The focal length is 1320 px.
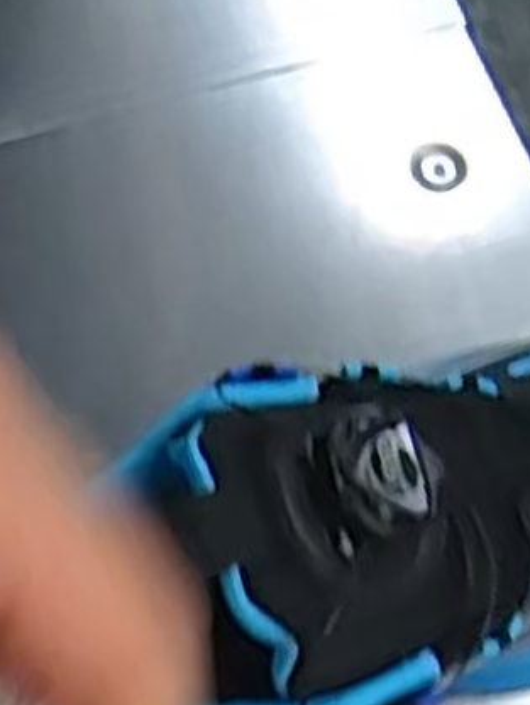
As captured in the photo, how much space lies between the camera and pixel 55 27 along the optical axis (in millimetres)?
462

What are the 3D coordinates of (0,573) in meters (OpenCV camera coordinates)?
(-0.035, 0.029, 0.182)

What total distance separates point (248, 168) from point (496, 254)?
8.8 centimetres

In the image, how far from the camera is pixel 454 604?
0.952ft

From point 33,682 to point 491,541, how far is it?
0.14 m

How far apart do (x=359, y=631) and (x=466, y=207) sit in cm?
19.9

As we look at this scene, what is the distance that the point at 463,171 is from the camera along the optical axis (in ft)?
1.45

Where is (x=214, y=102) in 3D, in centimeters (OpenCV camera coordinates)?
(-1.8, -8.6, 44.9)

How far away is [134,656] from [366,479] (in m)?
0.09

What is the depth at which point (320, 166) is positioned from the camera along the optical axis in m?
0.44

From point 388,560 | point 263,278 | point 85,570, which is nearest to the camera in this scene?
point 85,570

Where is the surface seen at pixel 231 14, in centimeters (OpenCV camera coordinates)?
(-1.2, -12.0, 46.0)

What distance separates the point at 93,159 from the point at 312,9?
0.320ft

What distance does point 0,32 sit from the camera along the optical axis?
0.46 meters

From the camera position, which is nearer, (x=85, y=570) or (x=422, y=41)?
(x=85, y=570)

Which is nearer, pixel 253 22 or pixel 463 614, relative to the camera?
pixel 463 614

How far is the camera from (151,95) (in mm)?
448

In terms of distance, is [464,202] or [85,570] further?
[464,202]

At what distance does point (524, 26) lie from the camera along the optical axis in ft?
1.58

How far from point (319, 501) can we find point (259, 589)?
2.4cm

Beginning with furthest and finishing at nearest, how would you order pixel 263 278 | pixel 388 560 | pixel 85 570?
pixel 263 278 > pixel 388 560 > pixel 85 570

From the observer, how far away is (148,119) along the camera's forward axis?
1.462ft

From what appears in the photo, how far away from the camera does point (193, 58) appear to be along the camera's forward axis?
453 mm
